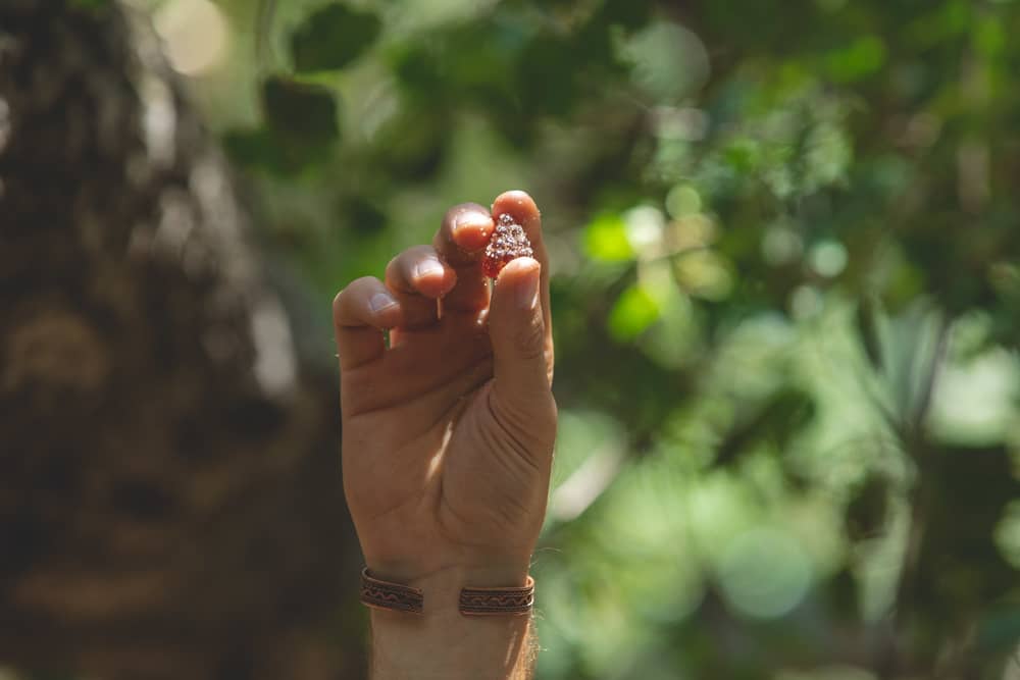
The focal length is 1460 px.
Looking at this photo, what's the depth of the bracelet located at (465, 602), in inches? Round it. Around 23 in.
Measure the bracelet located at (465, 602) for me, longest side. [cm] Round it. Around 7 cm.
